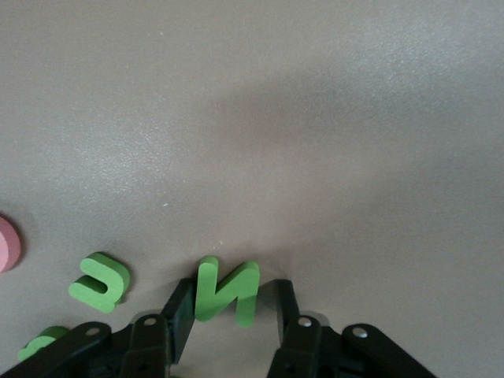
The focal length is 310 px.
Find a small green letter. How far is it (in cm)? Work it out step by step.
Position in the image: (240, 285)
Opposite edges: (197, 287), (256, 295)
Span in pixels = sqrt((256 - 197)^2 + (295 - 287)^2) = 60 px
Actual span: about 2.9 cm
Depth = focal length * actual span / span in pixels = 310 * 2.9 / 60 = 15.0 cm
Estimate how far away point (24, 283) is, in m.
0.157
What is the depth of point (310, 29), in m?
0.136
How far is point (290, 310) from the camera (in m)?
0.128
